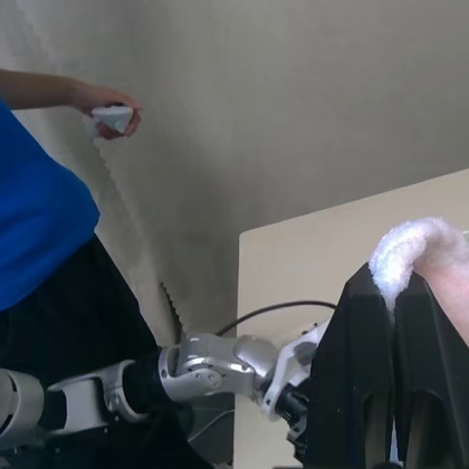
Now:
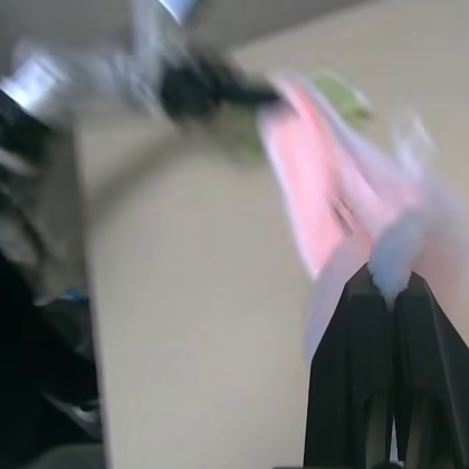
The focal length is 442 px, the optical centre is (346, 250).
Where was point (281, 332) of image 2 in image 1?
out of view
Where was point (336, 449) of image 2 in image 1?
on the gripper
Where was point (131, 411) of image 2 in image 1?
out of view
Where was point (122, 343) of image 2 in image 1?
out of view
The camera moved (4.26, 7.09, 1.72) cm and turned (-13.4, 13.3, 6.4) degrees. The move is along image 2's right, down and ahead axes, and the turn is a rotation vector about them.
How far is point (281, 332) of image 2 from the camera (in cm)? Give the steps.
In image 1: out of view, so can't triangulate
Depth ~ 42.1 cm
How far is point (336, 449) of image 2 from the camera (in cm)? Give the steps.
In image 1: it moves with the camera, so can't triangulate
Depth ~ 7.4 cm
